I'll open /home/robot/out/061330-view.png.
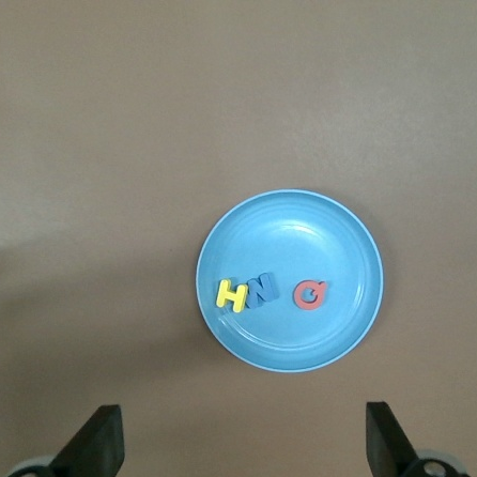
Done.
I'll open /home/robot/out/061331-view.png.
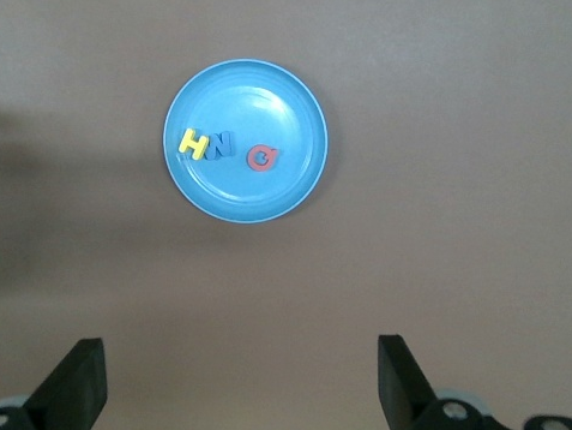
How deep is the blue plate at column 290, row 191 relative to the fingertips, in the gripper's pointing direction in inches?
16.4
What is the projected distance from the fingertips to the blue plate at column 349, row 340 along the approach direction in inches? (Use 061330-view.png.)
11.0
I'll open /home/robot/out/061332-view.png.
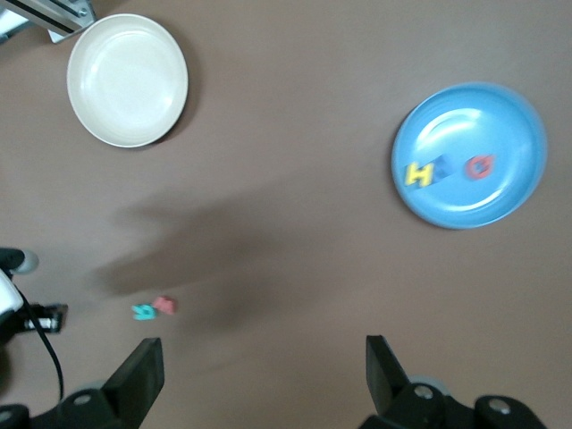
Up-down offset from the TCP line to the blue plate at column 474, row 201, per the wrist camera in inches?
up: 1.6
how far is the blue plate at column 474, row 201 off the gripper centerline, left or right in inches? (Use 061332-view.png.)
right: 11.2
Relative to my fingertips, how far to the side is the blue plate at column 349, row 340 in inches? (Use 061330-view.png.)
right: 3.8
